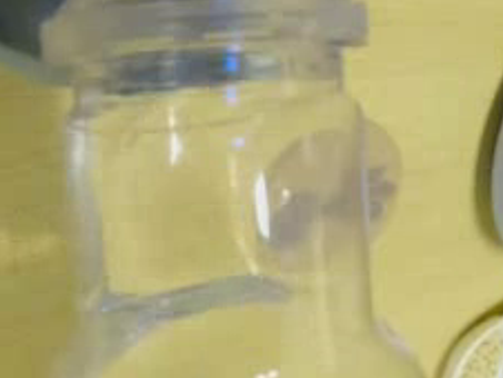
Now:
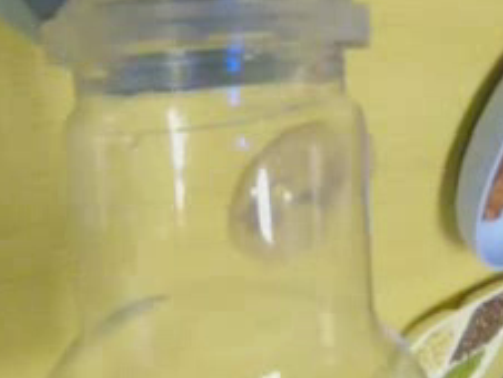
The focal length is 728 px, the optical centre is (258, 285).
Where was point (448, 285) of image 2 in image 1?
[495, 290]
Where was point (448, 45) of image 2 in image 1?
[463, 36]
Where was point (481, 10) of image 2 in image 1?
out of view
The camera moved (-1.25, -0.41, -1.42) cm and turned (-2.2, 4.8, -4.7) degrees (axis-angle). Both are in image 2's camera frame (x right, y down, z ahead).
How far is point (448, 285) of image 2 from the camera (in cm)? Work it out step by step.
Match in image 1: (495, 290)
Lens distortion: too large to triangulate
Depth by eye ≈ 49.5 cm
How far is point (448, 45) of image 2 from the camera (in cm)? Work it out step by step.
Match in image 1: (463, 36)
Lens distortion: too large to triangulate
Depth by eye ≈ 33.5 cm
